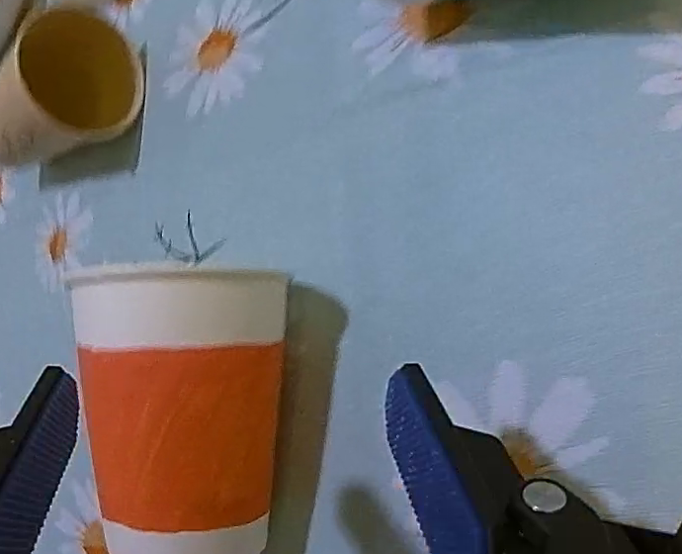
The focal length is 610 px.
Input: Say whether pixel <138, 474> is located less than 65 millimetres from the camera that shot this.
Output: Nope
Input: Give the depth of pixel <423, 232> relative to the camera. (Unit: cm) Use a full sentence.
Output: The z-distance from the camera to pixel <423, 232> is 19.2 centimetres.
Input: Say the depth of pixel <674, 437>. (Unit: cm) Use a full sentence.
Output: From where the picture was taken, pixel <674, 437> is about 14.2 centimetres away.
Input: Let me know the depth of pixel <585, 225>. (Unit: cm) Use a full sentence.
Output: Pixel <585, 225> lies at roughly 16.5 centimetres from the camera.
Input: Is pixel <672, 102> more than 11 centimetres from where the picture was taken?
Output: Yep
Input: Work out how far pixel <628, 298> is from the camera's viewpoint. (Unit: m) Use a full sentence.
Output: The distance from the camera to pixel <628, 298> is 0.156 metres.
